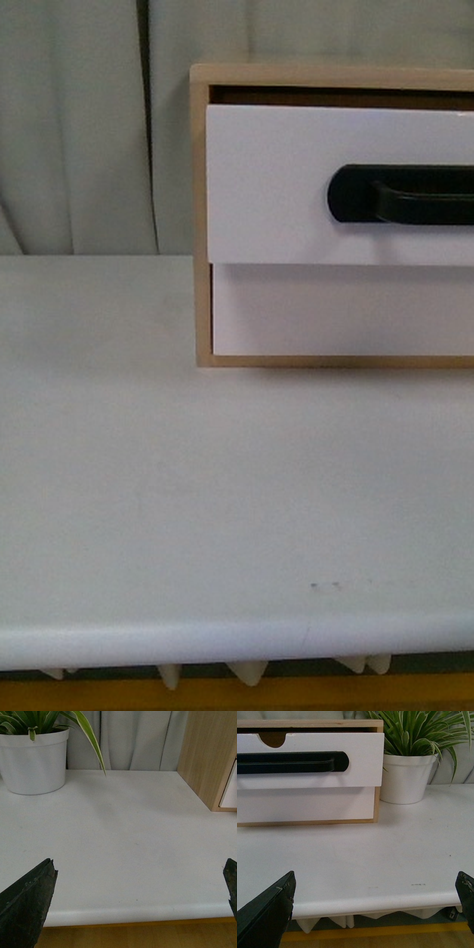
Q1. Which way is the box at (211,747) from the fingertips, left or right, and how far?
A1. 19.2cm to the right

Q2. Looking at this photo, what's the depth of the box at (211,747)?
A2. 44.0cm

